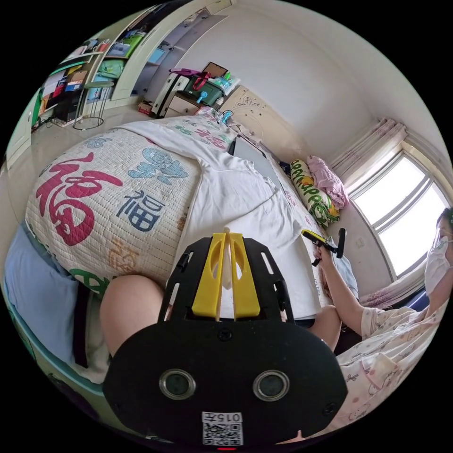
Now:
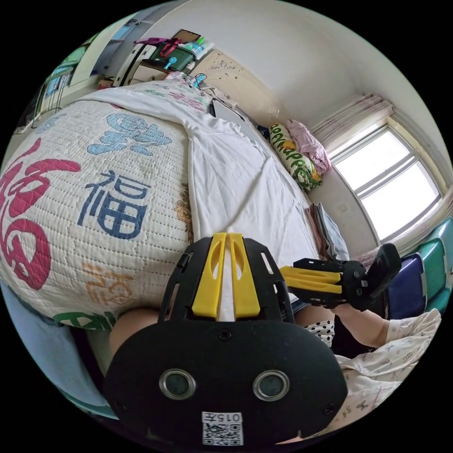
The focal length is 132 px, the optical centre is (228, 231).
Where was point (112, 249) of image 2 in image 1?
[132, 234]
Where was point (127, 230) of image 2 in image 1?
[144, 226]
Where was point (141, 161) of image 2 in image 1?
[162, 188]
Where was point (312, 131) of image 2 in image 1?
[331, 166]
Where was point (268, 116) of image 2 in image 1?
[290, 153]
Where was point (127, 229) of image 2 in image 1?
[144, 226]
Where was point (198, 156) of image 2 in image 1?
[204, 188]
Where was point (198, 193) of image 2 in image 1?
[194, 214]
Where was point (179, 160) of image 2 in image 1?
[189, 190]
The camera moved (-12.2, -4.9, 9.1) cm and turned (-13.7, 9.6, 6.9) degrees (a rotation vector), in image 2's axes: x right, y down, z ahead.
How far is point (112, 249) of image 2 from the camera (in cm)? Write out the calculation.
Same point in image 1: (132, 234)
Lens distortion: too large to triangulate
Depth by eye ≈ 15.1 cm
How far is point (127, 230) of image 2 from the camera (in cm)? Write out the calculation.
Same point in image 1: (144, 226)
Lens distortion: too large to triangulate
Depth by eye ≈ 17.3 cm
